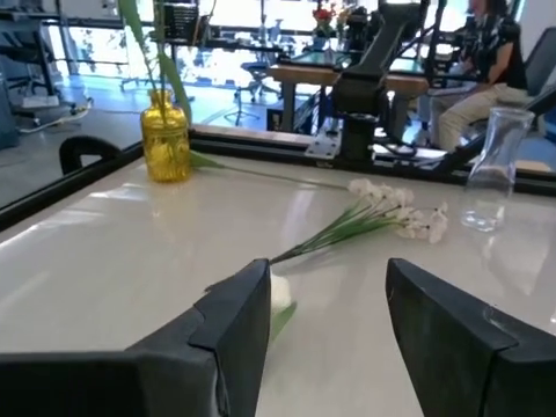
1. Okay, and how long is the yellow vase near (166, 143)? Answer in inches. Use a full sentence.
A ruler laid along the yellow vase near (166, 143) would read about 4.9in.
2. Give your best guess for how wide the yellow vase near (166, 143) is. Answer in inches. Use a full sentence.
The true width of the yellow vase near (166, 143) is 2.4in.
